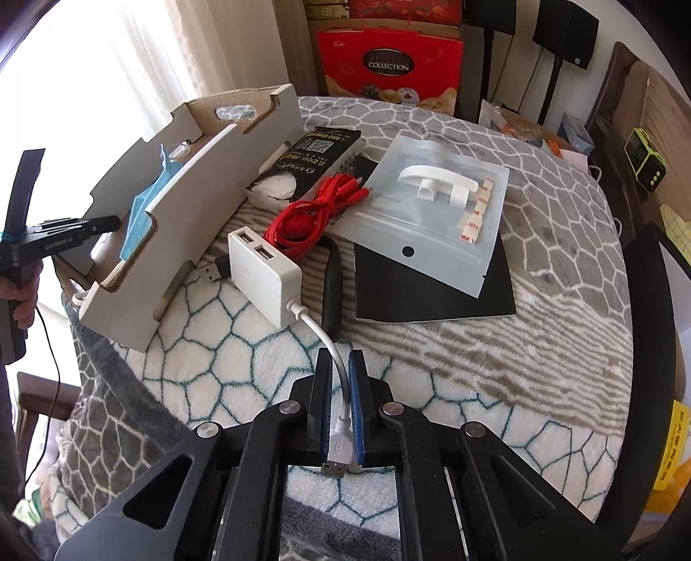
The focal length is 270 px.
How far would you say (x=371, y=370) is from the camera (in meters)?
0.14

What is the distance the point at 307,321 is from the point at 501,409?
11.8 cm

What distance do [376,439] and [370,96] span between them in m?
0.70

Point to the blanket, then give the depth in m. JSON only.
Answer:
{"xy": [540, 345], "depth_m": 0.129}

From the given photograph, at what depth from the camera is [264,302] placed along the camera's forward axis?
0.14m

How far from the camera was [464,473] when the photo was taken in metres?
0.05

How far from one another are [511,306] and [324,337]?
117 mm

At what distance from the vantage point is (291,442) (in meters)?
0.07

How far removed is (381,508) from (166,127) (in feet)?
1.36

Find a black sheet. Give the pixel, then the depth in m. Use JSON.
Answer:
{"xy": [432, 294], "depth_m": 0.149}

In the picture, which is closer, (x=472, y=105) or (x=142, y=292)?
(x=142, y=292)

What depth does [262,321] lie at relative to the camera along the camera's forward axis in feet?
0.51

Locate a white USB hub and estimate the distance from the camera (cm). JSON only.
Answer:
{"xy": [263, 270], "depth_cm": 13.0}

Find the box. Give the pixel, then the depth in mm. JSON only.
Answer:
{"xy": [129, 302], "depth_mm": 130}

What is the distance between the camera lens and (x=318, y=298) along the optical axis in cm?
15.9

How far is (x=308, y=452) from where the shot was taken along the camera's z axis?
64 millimetres

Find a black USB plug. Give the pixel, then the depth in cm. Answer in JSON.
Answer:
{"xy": [213, 270], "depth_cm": 16.7}

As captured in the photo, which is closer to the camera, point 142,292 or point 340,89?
point 142,292

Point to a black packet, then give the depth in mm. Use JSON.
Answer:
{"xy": [310, 160], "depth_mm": 185}

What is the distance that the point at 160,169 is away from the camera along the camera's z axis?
0.26m

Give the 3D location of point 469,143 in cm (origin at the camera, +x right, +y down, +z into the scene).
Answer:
(13.4, -14.7, 22.1)

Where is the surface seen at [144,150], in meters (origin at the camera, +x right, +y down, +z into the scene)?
(-0.235, -0.164, 0.224)

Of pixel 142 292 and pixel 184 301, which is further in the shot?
pixel 184 301
